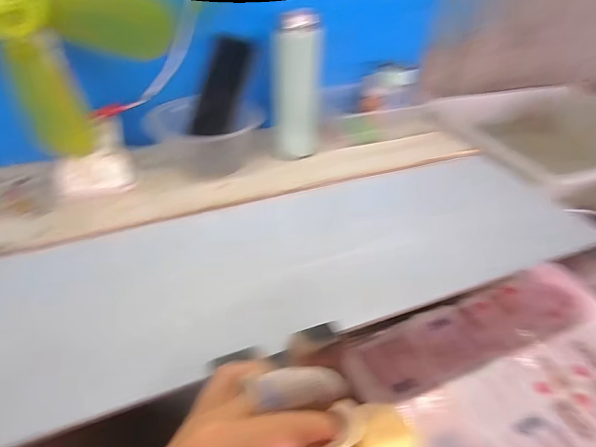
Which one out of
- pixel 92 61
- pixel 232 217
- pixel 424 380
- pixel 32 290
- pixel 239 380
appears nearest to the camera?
pixel 239 380

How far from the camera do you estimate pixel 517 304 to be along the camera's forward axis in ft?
1.787

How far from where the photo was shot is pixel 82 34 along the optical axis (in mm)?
475

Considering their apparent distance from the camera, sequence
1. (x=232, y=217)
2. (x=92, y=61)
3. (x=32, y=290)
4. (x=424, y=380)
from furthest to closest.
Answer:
(x=232, y=217)
(x=92, y=61)
(x=424, y=380)
(x=32, y=290)

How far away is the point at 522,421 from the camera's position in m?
0.412

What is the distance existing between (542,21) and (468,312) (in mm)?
823

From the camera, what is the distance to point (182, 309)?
21.89 inches

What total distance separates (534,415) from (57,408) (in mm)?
531

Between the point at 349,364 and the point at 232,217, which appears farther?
the point at 232,217

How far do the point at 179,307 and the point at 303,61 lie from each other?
1.348 ft

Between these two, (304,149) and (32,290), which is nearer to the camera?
(32,290)

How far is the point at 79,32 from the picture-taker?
0.472 meters

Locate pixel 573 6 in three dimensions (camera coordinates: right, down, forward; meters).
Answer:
(0.642, -0.505, 0.854)

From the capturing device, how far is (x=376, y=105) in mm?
694

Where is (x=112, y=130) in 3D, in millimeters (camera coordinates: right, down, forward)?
(-272, -136, 535)

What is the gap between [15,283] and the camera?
39.9 cm

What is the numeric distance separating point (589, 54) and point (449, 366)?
865 millimetres

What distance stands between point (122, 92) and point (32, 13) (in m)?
0.194

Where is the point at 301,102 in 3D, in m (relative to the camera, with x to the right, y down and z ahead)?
(0.005, -0.193, 0.583)

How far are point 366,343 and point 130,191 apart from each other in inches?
15.16

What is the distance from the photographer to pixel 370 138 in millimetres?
666

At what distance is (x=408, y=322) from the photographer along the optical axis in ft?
1.698

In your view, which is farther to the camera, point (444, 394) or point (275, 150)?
point (275, 150)
